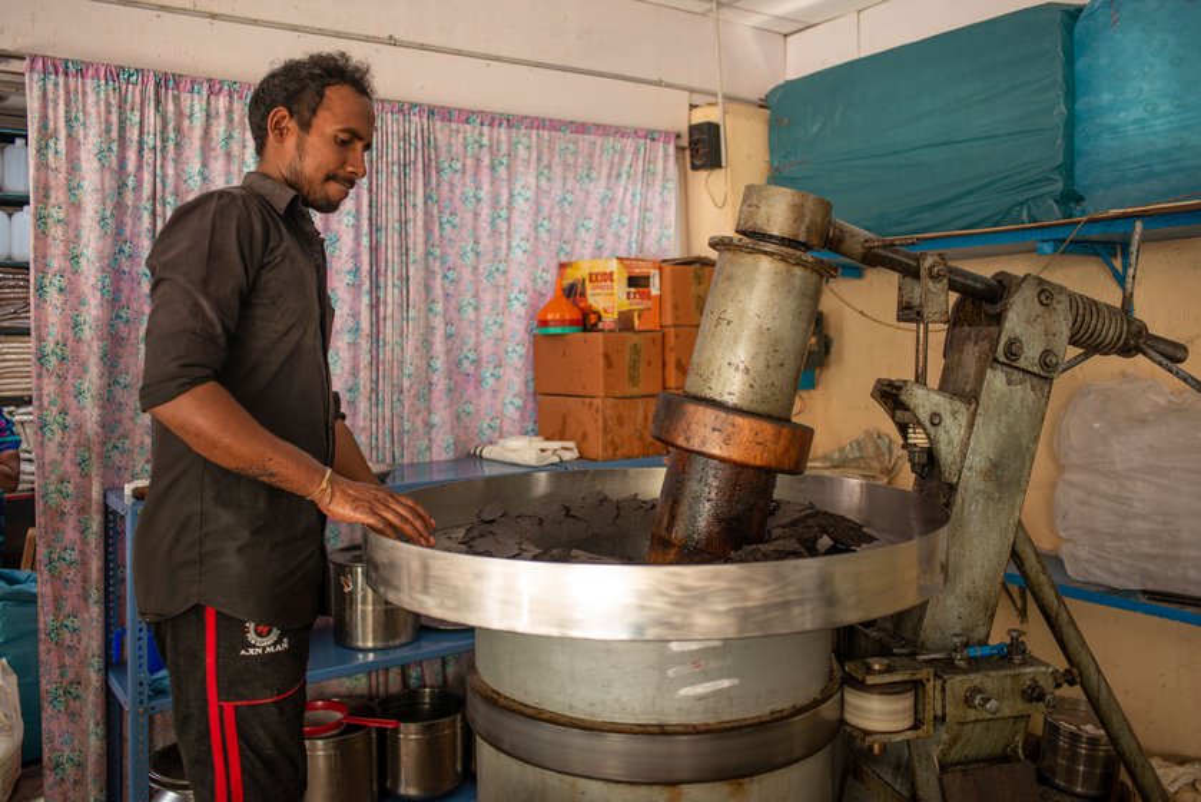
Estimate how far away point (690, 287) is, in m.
4.148
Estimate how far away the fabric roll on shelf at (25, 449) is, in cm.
434.0
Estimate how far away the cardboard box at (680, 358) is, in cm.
411.7
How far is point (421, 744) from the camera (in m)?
3.361
